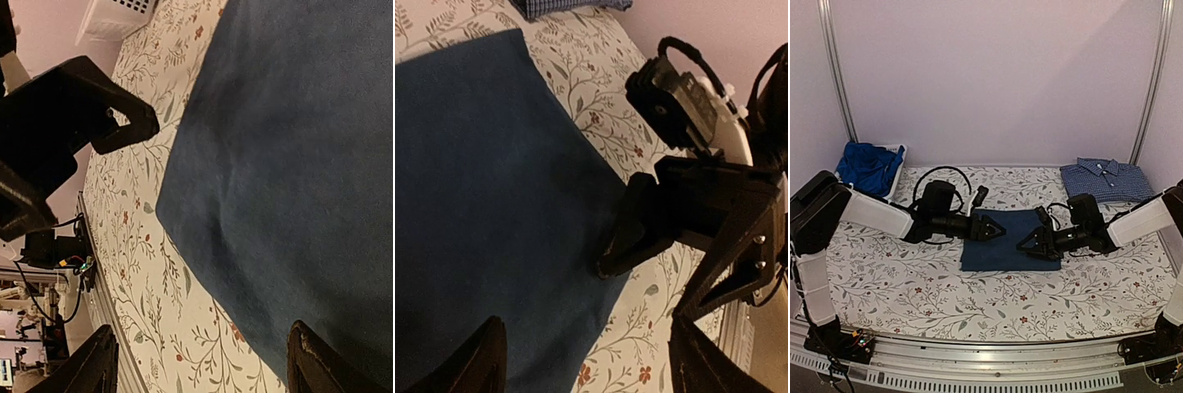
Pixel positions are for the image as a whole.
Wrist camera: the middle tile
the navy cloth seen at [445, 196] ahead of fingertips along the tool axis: 6.5 centimetres
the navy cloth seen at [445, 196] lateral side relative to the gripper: Left
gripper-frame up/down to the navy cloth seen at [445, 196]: Up 1.9 centimetres
